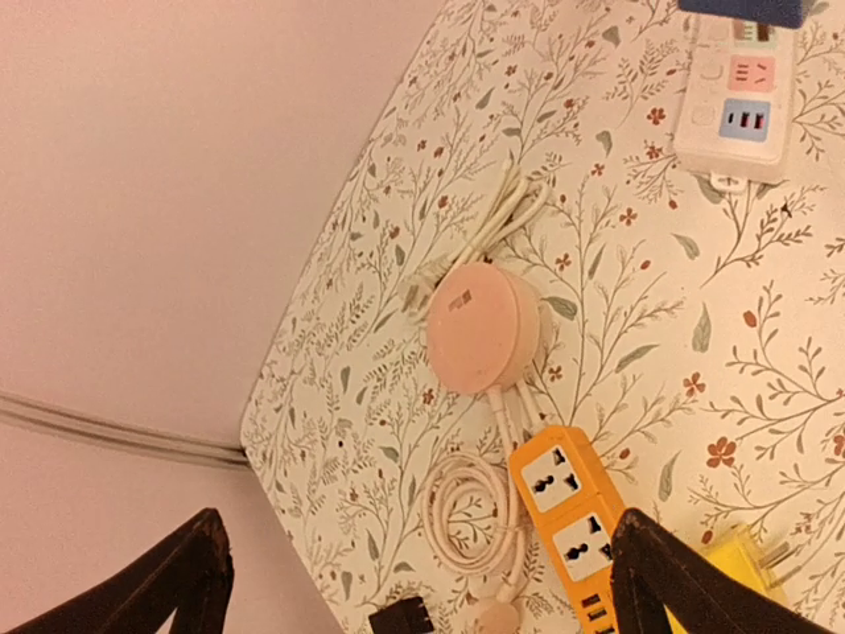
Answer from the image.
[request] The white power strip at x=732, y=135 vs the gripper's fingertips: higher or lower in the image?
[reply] higher
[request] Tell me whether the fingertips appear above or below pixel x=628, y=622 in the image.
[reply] above
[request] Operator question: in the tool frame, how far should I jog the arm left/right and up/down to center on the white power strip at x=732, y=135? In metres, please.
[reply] right: 0.200 metres, up: 0.094 metres
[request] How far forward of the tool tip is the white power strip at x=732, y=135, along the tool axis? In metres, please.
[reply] 0.191 metres
